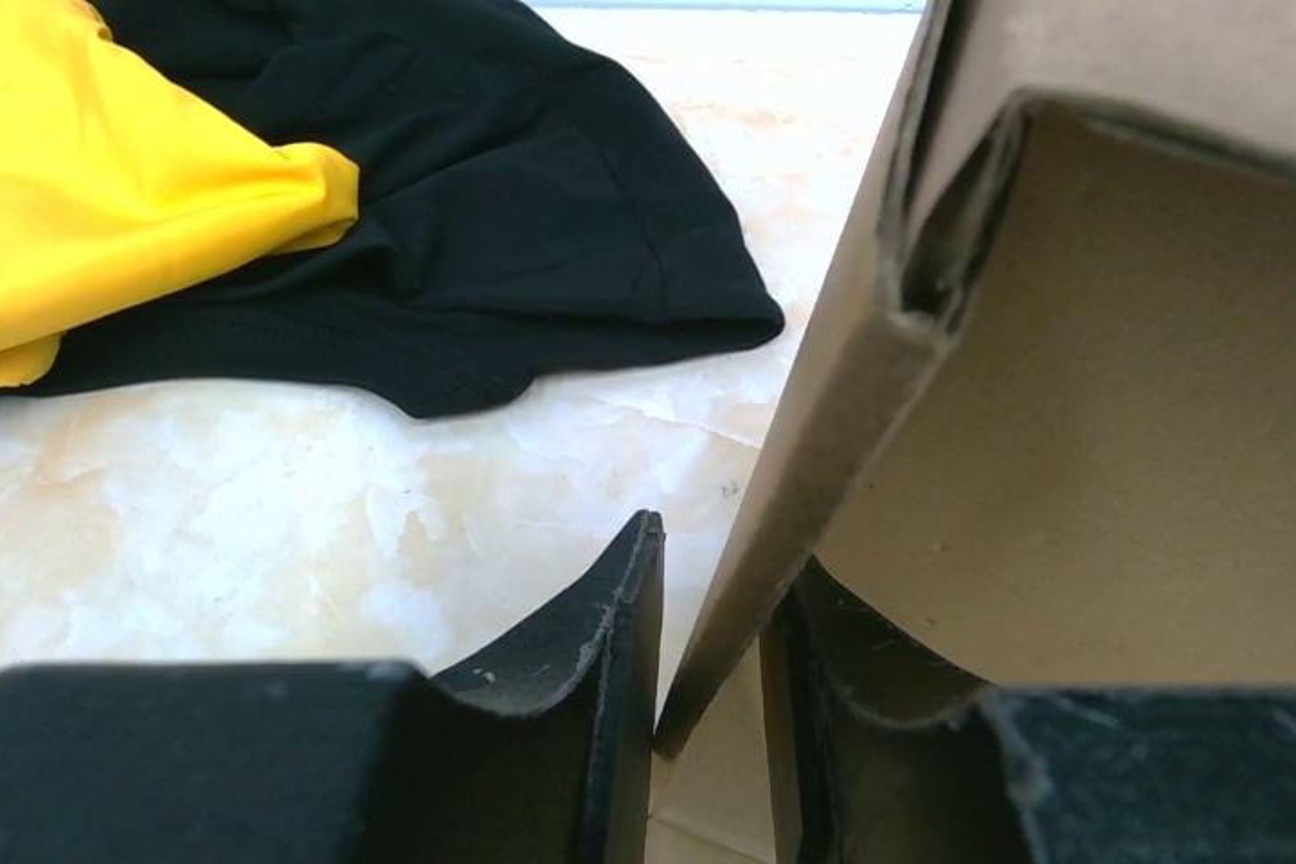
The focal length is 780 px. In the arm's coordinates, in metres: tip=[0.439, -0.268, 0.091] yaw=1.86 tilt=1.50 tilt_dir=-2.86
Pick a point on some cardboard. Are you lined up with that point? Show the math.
Cardboard: at (1053, 481)
Going straight down, the gripper lands at: (672, 660)
Gap right in the picture: about 0.057 m
Gap up in the picture: about 0.001 m
Picture right, in the arm's axes = (cos(yaw), sin(yaw)) = (cos(1.86), sin(1.86)) = (-0.285, 0.958)
Picture up, in the arm's axes = (-sin(yaw), cos(yaw)) = (-0.958, -0.285)
Move = gap right * picture right + gap up * picture up = 0.057 * (-0.285, 0.958) + 0.001 * (-0.958, -0.285) = (-0.017, 0.054) m
Goal = tip + move = (0.439, -0.268) + (-0.017, 0.054) = (0.422, -0.214) m
Distance to move = sqrt((-0.017)^2 + 0.054^2) = 0.057 m
Lined up (within 0.02 m)? 0.057 >= 0.02, so no
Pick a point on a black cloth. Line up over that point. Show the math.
Black cloth: at (540, 256)
Going straight down, the gripper lands at: (672, 660)
Gap right in the picture: about -0.051 m
Gap up in the picture: about 0.133 m
Picture right, in the arm's axes = (cos(yaw), sin(yaw)) = (cos(1.86), sin(1.86)) = (-0.285, 0.958)
Picture up, in the arm's axes = (-sin(yaw), cos(yaw)) = (-0.958, -0.285)
Move = gap right * picture right + gap up * picture up = -0.051 * (-0.285, 0.958) + 0.133 * (-0.958, -0.285) = (-0.113, -0.087) m
Goal = tip + move = (0.439, -0.268) + (-0.113, -0.087) = (0.326, -0.355) m
Distance to move = sqrt((-0.113)^2 + (-0.087)^2) = 0.143 m
Lined up to begin with (within 0.02 m)? 0.143 >= 0.02, so no
